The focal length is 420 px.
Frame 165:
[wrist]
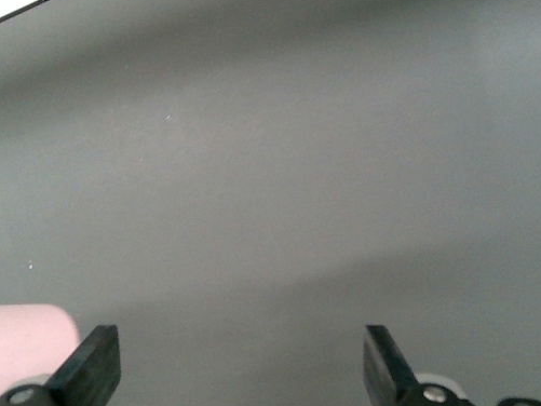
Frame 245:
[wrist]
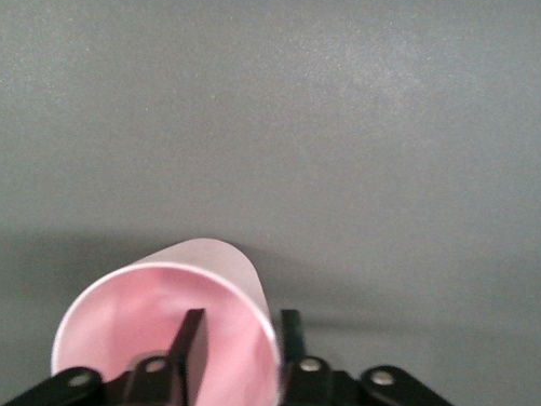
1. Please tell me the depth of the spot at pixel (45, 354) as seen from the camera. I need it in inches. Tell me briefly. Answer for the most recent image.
It's 8.5 in away.
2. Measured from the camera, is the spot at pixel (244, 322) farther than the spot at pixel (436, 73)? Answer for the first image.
Yes
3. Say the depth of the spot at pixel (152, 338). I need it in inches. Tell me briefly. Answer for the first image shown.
I'd estimate 27.8 in.
